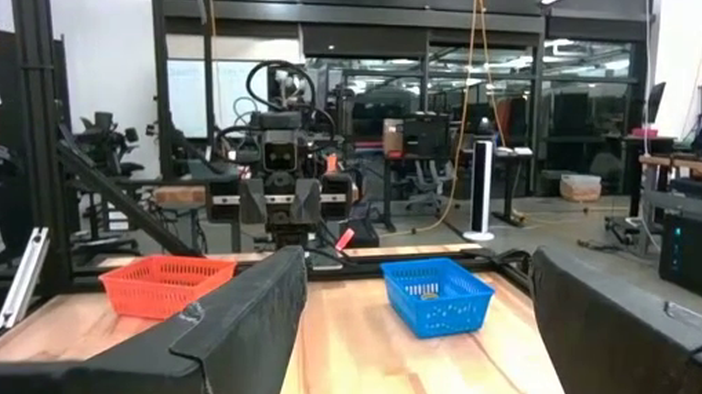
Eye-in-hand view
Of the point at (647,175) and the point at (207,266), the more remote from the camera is the point at (647,175).
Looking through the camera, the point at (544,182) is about 5.06 meters away.
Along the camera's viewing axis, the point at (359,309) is 0.65 meters out.
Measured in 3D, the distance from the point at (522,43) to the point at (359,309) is 4.55 meters.
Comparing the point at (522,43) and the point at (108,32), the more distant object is the point at (522,43).
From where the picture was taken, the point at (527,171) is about 5.06 meters away.
